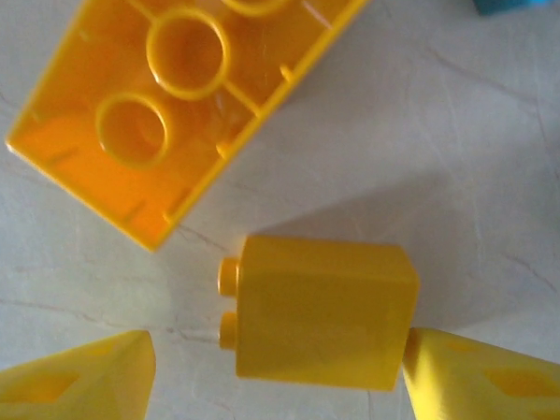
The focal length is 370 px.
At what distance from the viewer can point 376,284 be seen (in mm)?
77

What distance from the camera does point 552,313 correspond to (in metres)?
0.095

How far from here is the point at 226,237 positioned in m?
0.091

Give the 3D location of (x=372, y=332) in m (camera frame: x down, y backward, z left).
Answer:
(0.027, -0.081, -0.020)

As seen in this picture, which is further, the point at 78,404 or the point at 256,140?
the point at 256,140

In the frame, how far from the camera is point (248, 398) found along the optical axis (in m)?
0.111

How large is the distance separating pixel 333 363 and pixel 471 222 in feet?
0.152

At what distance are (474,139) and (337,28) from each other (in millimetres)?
45

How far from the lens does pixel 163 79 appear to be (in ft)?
0.187

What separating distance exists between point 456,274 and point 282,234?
0.147 ft

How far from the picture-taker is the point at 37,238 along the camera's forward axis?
0.094 m

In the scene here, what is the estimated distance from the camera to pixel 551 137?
79mm

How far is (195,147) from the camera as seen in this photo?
0.068 meters

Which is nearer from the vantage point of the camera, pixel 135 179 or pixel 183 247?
pixel 135 179

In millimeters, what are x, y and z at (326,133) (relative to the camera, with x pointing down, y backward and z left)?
(-17, -81, -10)

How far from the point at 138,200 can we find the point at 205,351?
58mm

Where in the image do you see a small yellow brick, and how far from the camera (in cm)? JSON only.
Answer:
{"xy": [318, 311], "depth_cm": 8.0}

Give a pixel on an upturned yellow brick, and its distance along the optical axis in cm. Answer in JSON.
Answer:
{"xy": [183, 88], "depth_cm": 5.8}
